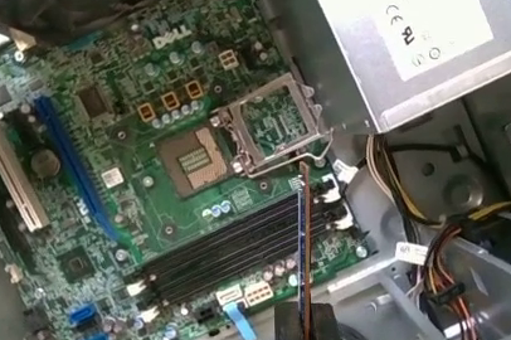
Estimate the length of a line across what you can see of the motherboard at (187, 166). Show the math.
Physical size ≈ 24.9 cm
Opposite edges: (0, 255), (315, 106)
Size in pixels = √((315 − 0)² + (255 − 106)²) = 348 px
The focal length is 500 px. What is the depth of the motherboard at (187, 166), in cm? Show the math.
Depth = focal length × physical size ÷ size in pixels = 500 × 24.9 ÷ 348 = 35.8 cm
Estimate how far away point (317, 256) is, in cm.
36.2
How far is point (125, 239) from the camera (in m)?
0.358
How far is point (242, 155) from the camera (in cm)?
34.9
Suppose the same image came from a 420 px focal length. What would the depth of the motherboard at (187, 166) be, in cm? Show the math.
Depth = focal length × physical size ÷ size in pixels = 420 × 24.9 ÷ 348 = 30.1 cm
